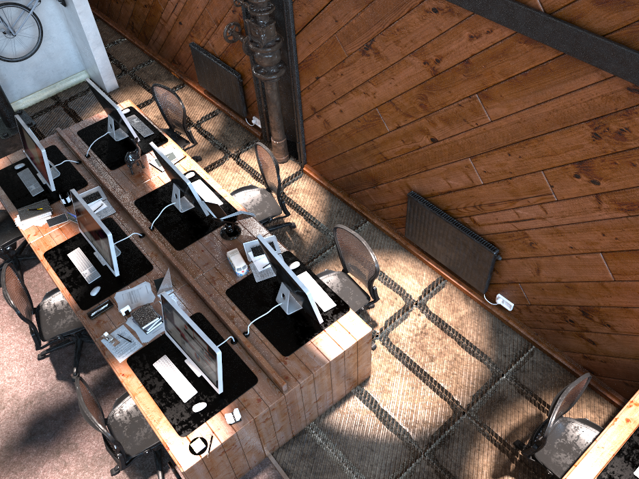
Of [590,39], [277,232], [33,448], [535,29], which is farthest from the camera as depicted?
[277,232]

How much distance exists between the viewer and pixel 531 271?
5004mm

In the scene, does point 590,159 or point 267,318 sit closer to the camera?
point 590,159

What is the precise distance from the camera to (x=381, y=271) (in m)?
6.07

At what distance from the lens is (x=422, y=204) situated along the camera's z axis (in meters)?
5.53

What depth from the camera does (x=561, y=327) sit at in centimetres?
509

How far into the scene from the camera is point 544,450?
4.34 metres

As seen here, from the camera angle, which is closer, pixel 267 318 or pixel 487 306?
pixel 267 318

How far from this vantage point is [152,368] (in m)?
4.62

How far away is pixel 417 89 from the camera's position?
4877 millimetres

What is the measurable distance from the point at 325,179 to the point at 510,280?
8.08ft

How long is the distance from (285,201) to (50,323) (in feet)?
8.96

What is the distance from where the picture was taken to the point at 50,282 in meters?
6.17

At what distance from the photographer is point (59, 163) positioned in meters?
6.26

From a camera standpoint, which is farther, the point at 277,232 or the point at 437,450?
the point at 277,232

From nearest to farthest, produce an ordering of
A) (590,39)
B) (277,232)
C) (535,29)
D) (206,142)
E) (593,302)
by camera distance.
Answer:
(590,39) < (535,29) < (593,302) < (277,232) < (206,142)

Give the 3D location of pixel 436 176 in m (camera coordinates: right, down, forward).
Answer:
(1.02, -0.55, 5.29)

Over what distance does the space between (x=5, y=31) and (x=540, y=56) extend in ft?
21.4

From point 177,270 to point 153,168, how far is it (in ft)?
4.72

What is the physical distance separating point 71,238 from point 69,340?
94cm

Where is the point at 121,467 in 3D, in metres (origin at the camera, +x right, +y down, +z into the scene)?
(-1.44, 1.66, 4.39)

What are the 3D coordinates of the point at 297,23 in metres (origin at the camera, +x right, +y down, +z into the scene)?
(-0.21, -2.02, 5.67)

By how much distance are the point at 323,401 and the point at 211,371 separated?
113cm
